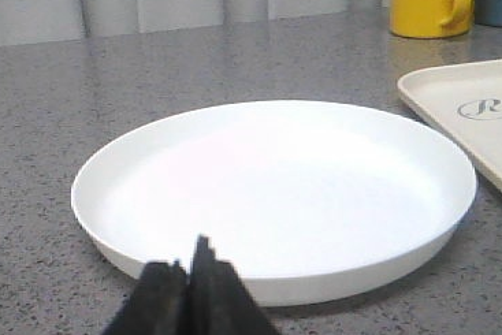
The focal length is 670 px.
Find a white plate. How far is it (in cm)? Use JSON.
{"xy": [324, 200], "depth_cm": 33.2}
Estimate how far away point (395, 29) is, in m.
0.61
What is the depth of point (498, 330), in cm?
23.4
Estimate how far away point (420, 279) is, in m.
0.27
